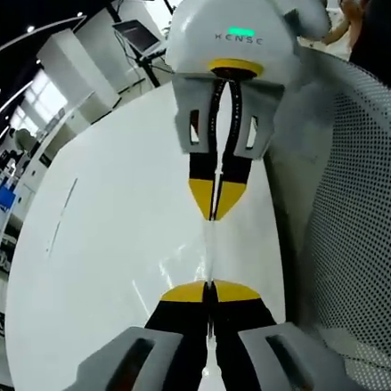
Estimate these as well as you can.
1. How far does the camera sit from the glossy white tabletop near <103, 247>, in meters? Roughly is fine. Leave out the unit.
0.33
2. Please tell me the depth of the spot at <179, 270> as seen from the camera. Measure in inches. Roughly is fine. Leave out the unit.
9
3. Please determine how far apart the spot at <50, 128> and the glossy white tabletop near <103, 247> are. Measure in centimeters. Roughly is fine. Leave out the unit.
513
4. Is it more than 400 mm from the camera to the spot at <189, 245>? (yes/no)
no
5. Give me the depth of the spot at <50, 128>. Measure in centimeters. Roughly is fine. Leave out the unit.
354
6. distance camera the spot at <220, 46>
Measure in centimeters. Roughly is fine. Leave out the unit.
6
